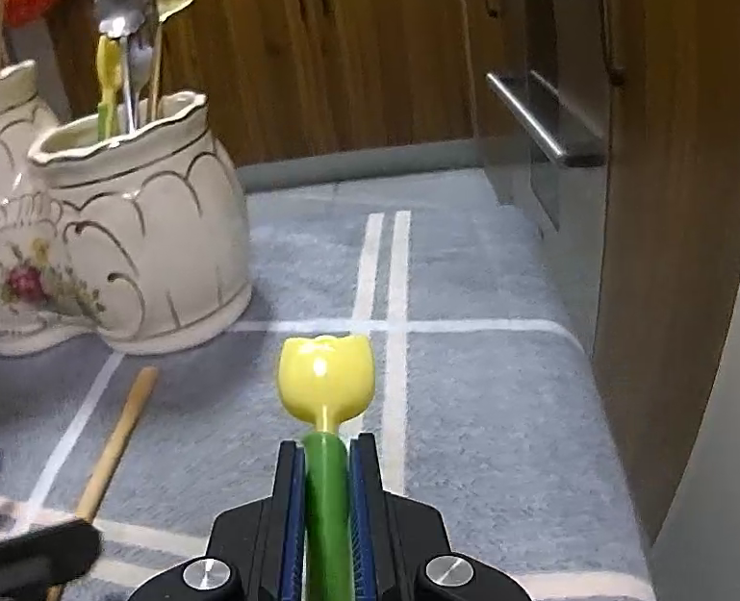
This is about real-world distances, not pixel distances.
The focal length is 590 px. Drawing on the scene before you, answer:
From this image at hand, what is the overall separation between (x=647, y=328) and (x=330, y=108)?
49.99 inches

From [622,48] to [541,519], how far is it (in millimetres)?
507

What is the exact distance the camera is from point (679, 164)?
43.1 centimetres

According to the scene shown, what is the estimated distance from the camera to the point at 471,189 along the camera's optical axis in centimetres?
158.5

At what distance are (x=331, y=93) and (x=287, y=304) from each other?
4.752 feet

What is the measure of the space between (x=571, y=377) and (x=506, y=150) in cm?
110.7

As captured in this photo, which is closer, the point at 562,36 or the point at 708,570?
the point at 708,570

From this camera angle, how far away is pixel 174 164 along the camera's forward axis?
213 mm

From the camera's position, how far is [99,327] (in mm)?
242

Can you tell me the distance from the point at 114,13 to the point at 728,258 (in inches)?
16.31

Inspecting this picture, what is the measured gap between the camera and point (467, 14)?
1458 mm

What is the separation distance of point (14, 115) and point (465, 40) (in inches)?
58.83

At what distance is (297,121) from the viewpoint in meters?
1.637

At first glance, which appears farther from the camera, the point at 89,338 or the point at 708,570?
the point at 89,338

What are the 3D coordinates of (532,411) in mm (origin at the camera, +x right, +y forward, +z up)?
(54, 191, -37)

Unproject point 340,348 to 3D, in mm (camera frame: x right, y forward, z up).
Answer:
(-7, 143, -12)

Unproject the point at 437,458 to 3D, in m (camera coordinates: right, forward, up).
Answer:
(0.021, 0.179, -0.049)

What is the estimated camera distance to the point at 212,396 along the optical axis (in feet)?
0.721

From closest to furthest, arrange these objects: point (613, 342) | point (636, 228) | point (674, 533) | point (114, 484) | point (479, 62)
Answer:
point (114, 484), point (674, 533), point (636, 228), point (613, 342), point (479, 62)

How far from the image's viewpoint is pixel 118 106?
250 millimetres

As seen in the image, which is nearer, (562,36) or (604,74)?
(604,74)

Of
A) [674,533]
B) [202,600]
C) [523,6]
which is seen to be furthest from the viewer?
[523,6]

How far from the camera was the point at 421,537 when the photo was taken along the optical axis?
0.089 metres
